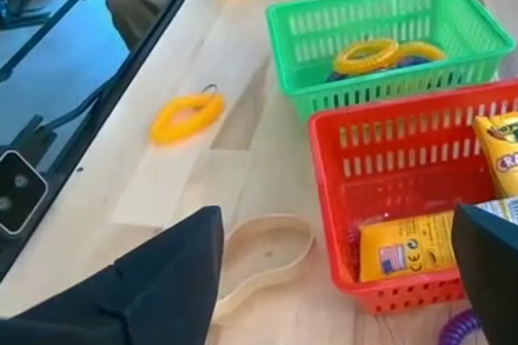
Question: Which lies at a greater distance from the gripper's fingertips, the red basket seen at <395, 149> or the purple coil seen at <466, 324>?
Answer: red basket

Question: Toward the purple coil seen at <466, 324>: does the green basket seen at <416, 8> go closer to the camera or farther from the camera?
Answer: closer

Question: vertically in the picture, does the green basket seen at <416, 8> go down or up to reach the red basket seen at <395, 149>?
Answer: down

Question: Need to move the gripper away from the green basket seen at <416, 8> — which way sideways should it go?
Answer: left

